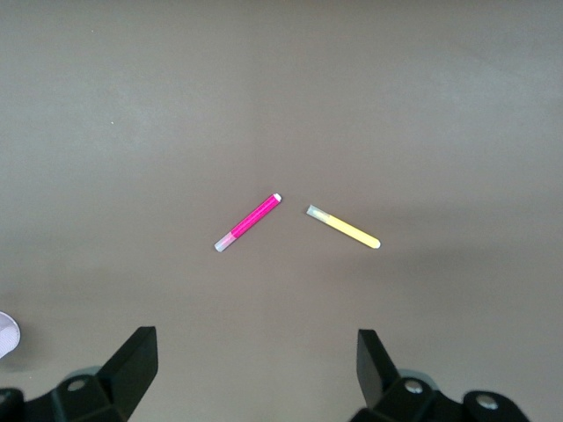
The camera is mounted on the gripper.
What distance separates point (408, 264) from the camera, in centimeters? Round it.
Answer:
58 centimeters
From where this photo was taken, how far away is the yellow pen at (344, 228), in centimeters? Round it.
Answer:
55 centimeters
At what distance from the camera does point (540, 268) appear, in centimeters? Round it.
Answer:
58 centimeters
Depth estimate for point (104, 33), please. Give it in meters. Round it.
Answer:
0.50 meters
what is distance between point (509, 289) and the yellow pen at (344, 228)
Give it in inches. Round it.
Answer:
13 inches
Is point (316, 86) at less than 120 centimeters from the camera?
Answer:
yes
